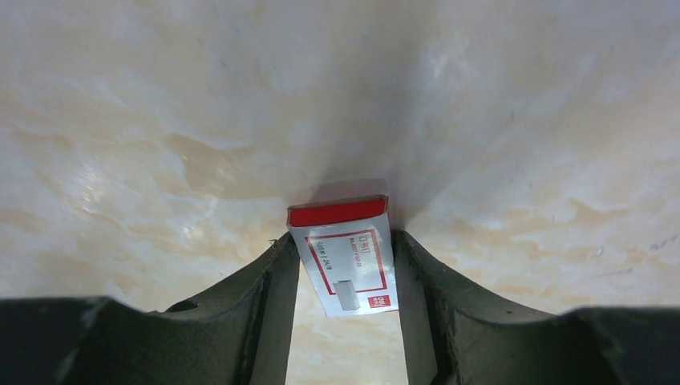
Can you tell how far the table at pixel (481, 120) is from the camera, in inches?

4.4 in

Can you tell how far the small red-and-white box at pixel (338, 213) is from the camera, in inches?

5.2 in

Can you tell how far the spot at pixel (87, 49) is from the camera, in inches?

3.9 in

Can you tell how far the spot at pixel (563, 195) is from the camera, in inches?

5.2 in

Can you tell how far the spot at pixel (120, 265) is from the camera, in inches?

6.6 in

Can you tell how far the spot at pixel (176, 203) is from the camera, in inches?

5.4 in

